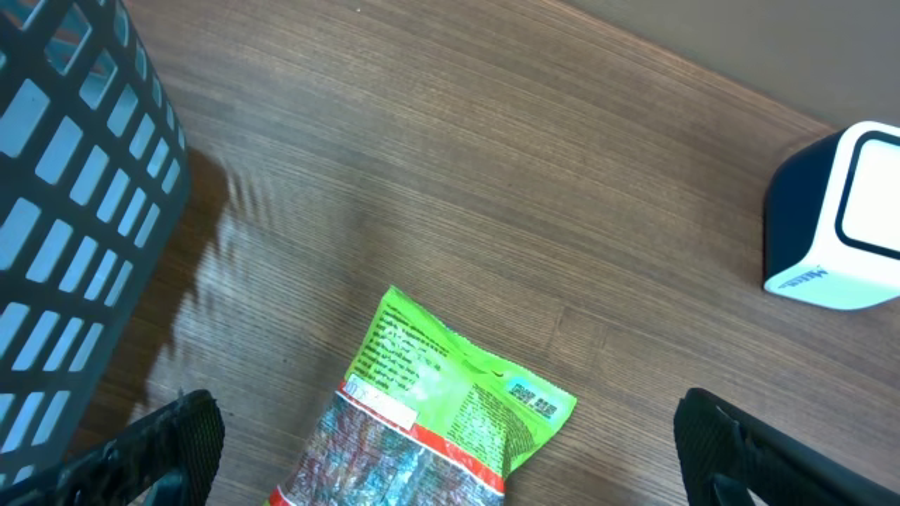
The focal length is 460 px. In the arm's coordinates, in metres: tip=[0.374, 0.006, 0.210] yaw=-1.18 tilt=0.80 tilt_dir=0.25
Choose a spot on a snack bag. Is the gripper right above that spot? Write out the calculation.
Snack bag: at (442, 415)
Spot straight below the gripper: (402, 413)
Gap right in the image ≈ 0.024 m
Gap up in the image ≈ -0.001 m
Image right, in the arm's axes = (cos(yaw), sin(yaw)) = (cos(-1.18), sin(-1.18)) = (0.381, -0.925)
Image up, in the arm's axes = (-sin(yaw), cos(yaw)) = (0.925, 0.381)
Move = gap right × image right + gap up × image up = 0.024 × (0.381, -0.925) + (-0.001) × (0.925, 0.381) = (0.008, -0.023) m
Target = tip + move = (0.374, 0.006) + (0.008, -0.023) = (0.382, -0.017) m
Length of the move = √(0.008² + (-0.023)²) = 0.024 m
Lined up (within 0.02 m)? 0.024 ≥ 0.02, so no
